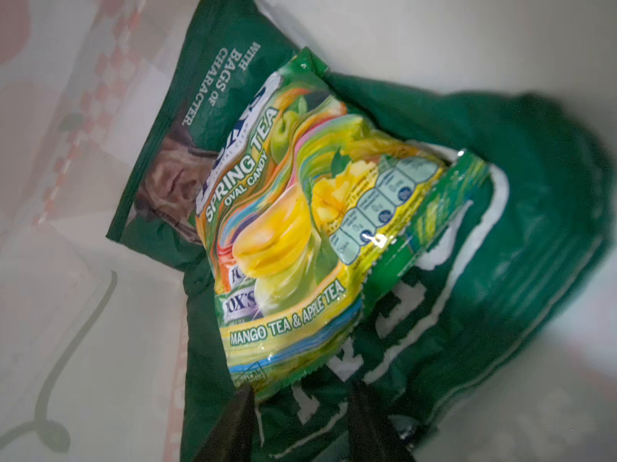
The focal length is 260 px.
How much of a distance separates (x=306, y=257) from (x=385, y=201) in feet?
0.126

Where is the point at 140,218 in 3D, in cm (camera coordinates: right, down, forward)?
(-11.5, -0.7, 17.4)

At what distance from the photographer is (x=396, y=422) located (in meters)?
0.095

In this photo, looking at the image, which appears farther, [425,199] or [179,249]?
[179,249]

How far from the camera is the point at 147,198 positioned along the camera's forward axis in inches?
6.67

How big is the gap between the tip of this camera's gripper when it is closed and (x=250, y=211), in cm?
8.1

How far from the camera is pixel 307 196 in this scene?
11.2 cm

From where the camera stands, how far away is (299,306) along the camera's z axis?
10.5 centimetres

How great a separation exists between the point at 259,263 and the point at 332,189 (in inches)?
1.84

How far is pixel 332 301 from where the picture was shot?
0.099 metres

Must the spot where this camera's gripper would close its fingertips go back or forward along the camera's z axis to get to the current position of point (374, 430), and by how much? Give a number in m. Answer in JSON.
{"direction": "back", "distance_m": 0.025}

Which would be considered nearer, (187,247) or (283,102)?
(283,102)

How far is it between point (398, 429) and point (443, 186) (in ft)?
0.277

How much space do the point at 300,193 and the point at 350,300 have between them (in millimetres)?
48

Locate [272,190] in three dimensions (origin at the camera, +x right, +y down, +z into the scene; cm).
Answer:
(-1.8, -1.8, 12.7)

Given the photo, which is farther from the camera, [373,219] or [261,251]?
[261,251]

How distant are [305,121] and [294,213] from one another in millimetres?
39

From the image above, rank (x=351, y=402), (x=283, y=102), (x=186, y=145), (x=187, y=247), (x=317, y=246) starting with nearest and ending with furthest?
(x=351, y=402) → (x=317, y=246) → (x=283, y=102) → (x=186, y=145) → (x=187, y=247)

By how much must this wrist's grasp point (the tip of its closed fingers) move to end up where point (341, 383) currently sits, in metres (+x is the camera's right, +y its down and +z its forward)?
(0.017, 0.002, 0.013)

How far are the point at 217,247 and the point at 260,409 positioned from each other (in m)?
0.076

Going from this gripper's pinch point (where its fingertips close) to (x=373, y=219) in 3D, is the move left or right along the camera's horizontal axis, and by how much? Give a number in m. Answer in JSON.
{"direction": "right", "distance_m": 0.027}

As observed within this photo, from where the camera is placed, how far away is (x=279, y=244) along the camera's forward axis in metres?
0.118

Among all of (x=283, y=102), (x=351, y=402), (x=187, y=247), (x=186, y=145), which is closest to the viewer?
(x=351, y=402)

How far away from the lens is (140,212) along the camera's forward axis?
0.172 metres

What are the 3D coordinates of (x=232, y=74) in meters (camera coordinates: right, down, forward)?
(-0.042, -0.079, 0.144)

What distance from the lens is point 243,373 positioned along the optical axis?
4.27 inches

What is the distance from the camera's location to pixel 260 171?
13.6cm
